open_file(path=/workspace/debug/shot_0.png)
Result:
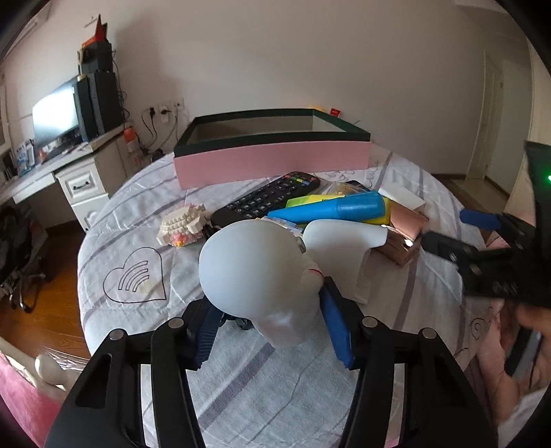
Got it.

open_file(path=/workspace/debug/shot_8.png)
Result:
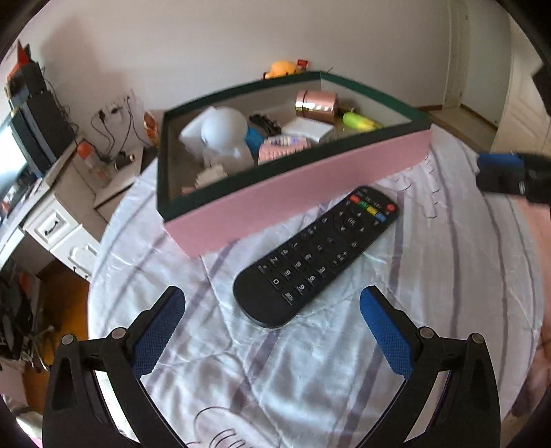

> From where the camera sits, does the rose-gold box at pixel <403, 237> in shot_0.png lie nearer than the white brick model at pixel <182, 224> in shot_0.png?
yes
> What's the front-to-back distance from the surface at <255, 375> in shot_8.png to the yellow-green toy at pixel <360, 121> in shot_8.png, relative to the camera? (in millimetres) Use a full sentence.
The offset in depth of the yellow-green toy at pixel <360, 121> in shot_8.png relative to the surface at <255, 375> in shot_8.png is 131 millimeters.
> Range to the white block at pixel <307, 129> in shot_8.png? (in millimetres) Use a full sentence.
Seen from the camera, the white block at pixel <307, 129> in shot_8.png lies at a depth of 219 millimeters.
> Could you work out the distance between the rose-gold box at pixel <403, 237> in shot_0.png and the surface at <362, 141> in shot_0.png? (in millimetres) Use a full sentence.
The segment joining the rose-gold box at pixel <403, 237> in shot_0.png and the surface at <362, 141> in shot_0.png has a length of 185 millimeters.
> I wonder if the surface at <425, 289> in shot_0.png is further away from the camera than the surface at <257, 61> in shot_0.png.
no
